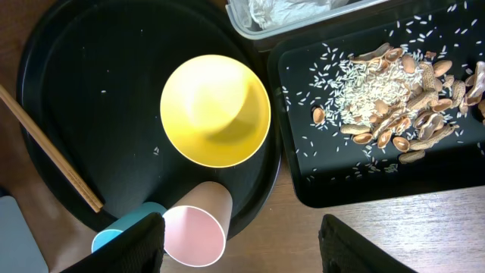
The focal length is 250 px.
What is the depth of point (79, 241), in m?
0.416
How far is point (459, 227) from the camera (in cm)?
30.0
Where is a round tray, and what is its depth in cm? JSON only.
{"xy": [108, 46], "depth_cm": 31.0}
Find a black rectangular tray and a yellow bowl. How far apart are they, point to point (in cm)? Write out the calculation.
Black rectangular tray: pixel (329, 185), depth ≈ 30.7 cm
Yellow bowl: pixel (214, 103), depth ≈ 30.0 cm
Gap in the image plane ≈ 17.5 cm
Depth gap = 30.7 − 30.0 = 0.7 cm
Straight-line distance = √(gap in the image plane² + depth gap²) = √(17.5² + 0.7²) = 17.5 cm
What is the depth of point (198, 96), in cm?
29.9
